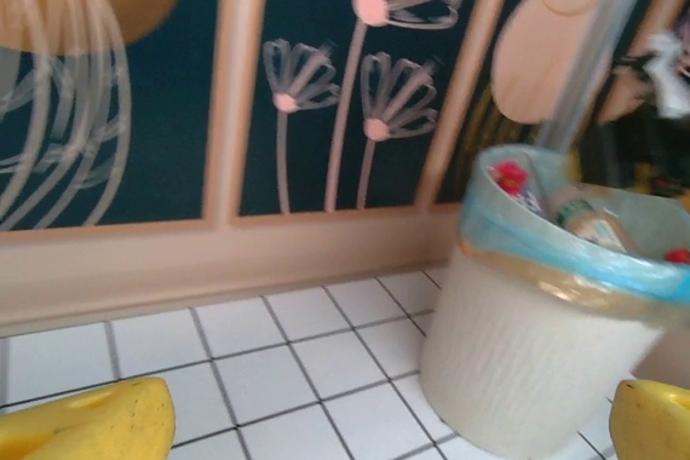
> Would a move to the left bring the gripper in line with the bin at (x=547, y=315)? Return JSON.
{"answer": false}
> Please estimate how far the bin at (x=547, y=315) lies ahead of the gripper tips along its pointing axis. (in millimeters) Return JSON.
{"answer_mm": 288}
